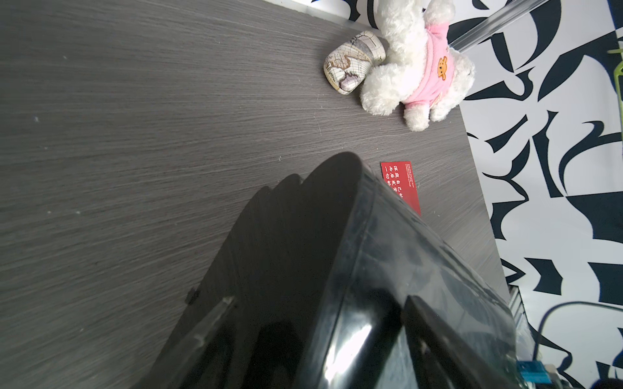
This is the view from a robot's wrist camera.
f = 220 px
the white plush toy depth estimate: 403 mm
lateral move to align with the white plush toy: right 199 mm
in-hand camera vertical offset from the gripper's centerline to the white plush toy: up 78 mm
